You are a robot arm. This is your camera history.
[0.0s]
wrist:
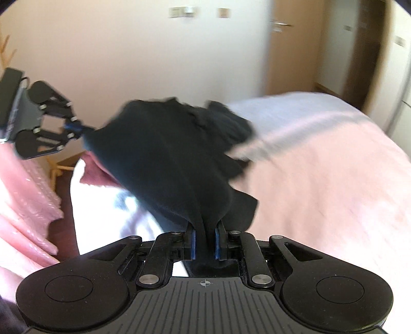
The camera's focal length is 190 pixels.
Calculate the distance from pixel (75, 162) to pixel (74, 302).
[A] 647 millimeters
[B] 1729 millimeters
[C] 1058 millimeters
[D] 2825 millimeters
[B] 1729 millimeters
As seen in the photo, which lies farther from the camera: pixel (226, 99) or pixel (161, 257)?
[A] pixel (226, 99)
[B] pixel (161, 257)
[A] pixel (226, 99)
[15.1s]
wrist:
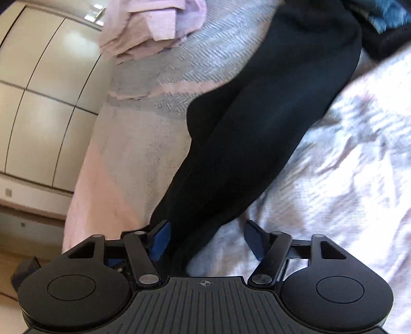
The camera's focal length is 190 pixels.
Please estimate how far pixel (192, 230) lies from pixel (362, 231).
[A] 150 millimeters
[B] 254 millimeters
[A] 150 millimeters
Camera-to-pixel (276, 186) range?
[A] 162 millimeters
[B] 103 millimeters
[A] 162 millimeters
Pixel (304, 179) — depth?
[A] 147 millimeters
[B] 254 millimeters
[A] 147 millimeters
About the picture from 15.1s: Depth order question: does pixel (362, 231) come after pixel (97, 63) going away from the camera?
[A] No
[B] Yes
[A] No
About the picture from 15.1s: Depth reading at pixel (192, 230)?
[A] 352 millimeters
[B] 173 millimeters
[B] 173 millimeters
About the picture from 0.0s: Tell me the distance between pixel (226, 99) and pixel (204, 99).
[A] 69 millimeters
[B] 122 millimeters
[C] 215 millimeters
[C] 215 millimeters
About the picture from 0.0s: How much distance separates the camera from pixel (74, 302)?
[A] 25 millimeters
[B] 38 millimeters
[B] 38 millimeters
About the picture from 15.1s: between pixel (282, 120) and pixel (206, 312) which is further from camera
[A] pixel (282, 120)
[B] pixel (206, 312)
[A] pixel (282, 120)
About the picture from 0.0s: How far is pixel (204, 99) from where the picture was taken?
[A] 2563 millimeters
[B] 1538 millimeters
[B] 1538 millimeters
